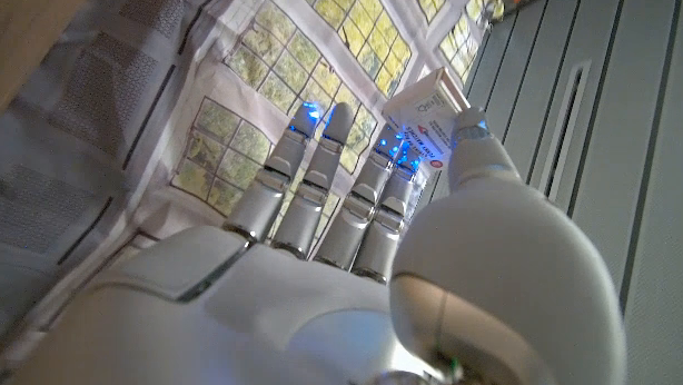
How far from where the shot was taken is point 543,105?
1316 mm

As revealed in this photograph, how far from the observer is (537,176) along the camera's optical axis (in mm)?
1168

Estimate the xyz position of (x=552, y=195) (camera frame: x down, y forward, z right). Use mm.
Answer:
(13, 1083, 941)

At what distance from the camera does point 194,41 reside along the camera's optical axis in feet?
1.464

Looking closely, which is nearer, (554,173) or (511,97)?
(554,173)

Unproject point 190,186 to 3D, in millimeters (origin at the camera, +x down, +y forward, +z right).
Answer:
(-10, 470, -282)

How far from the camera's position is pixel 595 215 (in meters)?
0.940

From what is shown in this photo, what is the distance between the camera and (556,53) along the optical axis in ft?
4.561

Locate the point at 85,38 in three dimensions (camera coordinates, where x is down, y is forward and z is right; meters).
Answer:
(-0.230, 0.421, -0.415)

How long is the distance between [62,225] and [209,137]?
26.5 cm

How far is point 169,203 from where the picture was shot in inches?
18.20

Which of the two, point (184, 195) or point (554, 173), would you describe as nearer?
point (184, 195)

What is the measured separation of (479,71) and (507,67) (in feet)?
0.527

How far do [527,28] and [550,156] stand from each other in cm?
100.6

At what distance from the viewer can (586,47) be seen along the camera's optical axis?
1.262 metres

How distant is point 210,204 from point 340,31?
44.7cm

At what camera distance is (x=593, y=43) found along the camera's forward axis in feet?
4.073

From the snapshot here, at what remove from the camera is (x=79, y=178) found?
423mm

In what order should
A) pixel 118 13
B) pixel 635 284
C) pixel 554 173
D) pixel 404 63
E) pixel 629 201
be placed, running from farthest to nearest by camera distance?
pixel 554 173 → pixel 629 201 → pixel 635 284 → pixel 404 63 → pixel 118 13

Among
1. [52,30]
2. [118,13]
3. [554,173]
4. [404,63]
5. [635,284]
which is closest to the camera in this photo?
[52,30]

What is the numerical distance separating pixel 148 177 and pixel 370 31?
1.854 ft

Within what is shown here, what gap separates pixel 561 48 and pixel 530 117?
1.358 feet

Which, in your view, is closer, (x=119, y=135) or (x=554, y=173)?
(x=119, y=135)
